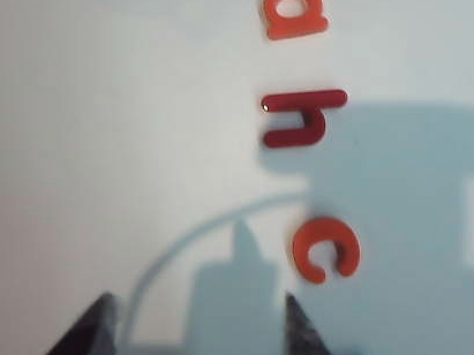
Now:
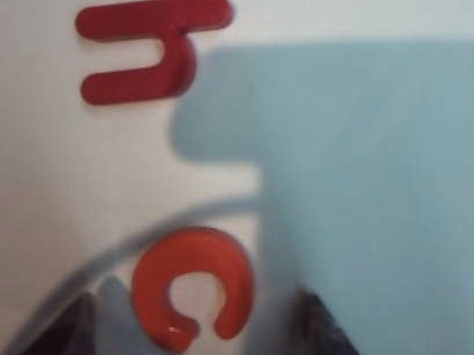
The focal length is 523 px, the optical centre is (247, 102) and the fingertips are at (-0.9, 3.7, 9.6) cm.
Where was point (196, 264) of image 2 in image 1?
[327, 235]
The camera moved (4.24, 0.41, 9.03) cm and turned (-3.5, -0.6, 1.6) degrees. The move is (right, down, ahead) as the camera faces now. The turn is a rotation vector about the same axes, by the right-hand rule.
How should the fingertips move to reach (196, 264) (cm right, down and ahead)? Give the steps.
Same point in image 1: (327, 235)
Lens distortion: small
Without the rotation = (327, 235) rotated by (3.5, 0.6, -1.6) degrees = (335, 199)
Shift in x = 335 - 196 = 139 px
Pixels from centre = 335 - 247 = 88 px
Depth = (focal length * move right - pixels from centre * move ahead) / shift = (523 * 4.24 - 88 * 9.03) / 139 = (2217.52 - 794.64) / 139 = 1422.88 / 139 = 10.2 cm
Right of the camera = (x - centre x) * depth / focal length = (196 - 247) * 10.2 / 523 = -1.0 cm
Down from the camera = (y - centre y) * depth / focal length = (264 - 102) * 10.2 / 523 = 3.2 cm
Offset = (right, down, depth) - fingertips = (-1.0, 3.2, 10.2) - (-0.9, 3.7, 9.6) = (-0.1, -0.5, 0.6) cm
Between the fingers? maybe
